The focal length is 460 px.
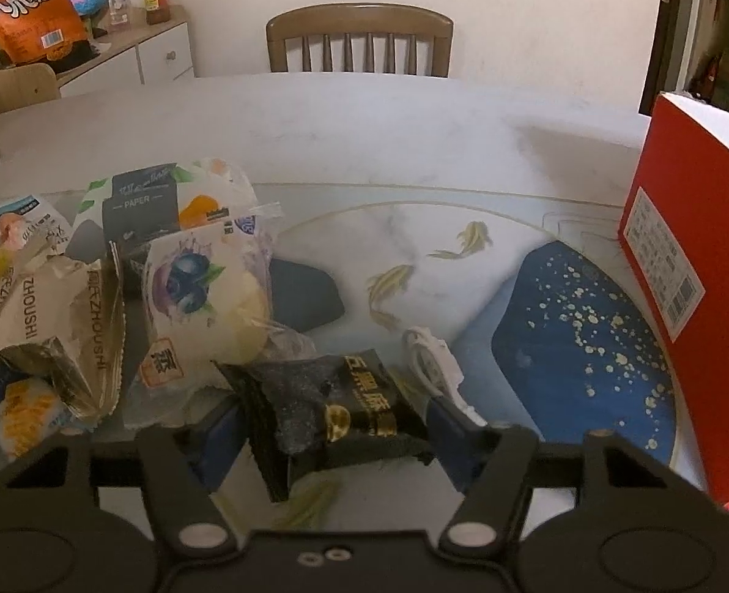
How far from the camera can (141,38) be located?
0.807 meters

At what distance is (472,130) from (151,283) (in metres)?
0.339

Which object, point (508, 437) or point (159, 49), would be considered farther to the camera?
point (159, 49)

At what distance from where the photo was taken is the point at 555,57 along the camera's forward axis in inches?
41.14

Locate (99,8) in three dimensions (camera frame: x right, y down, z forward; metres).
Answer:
(-0.707, -0.789, 0.899)

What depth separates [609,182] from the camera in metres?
0.352

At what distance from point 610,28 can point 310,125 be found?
108.1 centimetres

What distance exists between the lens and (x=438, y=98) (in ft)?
1.563

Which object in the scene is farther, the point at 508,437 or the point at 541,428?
the point at 541,428

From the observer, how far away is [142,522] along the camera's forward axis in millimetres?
133

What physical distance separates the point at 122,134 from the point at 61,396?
0.356m

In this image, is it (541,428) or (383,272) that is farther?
(383,272)

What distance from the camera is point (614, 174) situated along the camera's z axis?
0.365 metres

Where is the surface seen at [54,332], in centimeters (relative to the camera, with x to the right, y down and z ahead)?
(-13.4, 1.6, 16.4)

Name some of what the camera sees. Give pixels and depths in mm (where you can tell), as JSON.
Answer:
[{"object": "white cable", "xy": [432, 357]}, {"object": "red box", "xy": [728, 295], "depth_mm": 161}, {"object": "black snack packet", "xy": [342, 406], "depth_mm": 134}]

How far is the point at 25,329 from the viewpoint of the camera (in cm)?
16.1

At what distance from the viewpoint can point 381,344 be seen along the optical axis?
21.5 cm

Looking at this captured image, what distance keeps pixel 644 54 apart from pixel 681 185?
1195 mm
